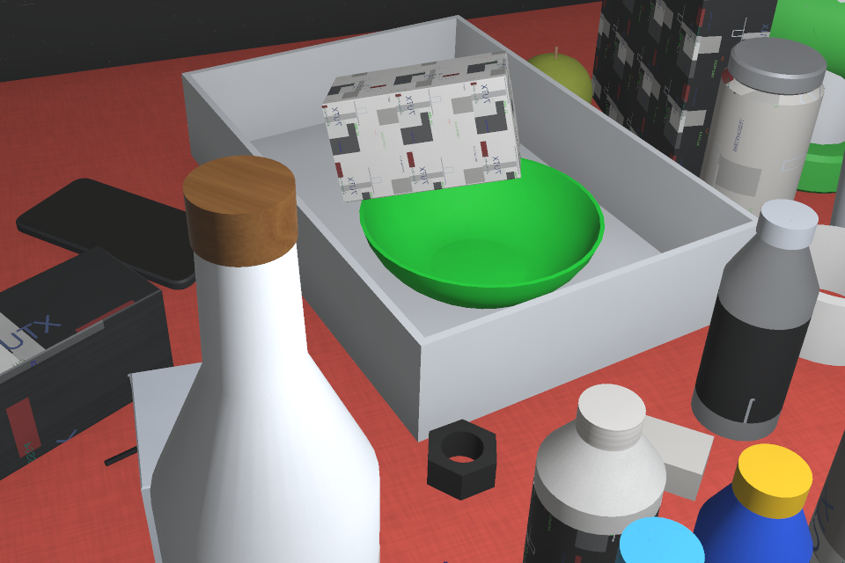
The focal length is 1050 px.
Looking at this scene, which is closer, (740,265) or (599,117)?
(740,265)

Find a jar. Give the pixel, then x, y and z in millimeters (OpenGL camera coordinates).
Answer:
(763, 120), at (232, 109, -715)

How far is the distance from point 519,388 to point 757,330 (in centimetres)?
14.6

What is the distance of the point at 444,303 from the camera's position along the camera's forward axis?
2.384 feet

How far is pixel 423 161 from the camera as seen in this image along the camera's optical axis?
0.711 m

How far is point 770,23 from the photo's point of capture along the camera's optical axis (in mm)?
764

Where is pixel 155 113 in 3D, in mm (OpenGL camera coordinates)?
(-239, 150, -939)

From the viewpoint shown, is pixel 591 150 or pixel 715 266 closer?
pixel 715 266

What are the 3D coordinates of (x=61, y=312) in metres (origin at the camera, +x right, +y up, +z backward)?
(-0.207, -0.018, -0.601)

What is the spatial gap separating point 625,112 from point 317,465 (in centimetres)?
65.3

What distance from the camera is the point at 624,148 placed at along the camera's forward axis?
0.784m

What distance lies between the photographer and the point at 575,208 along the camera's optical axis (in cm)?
76.2

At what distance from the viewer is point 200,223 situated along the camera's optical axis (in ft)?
0.907

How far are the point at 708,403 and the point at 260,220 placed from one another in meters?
0.424

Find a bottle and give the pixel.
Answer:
(759, 325)

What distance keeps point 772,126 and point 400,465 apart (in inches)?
13.60

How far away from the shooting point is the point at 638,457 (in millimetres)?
473

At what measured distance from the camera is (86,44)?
0.989 m

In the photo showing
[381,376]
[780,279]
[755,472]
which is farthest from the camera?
[381,376]
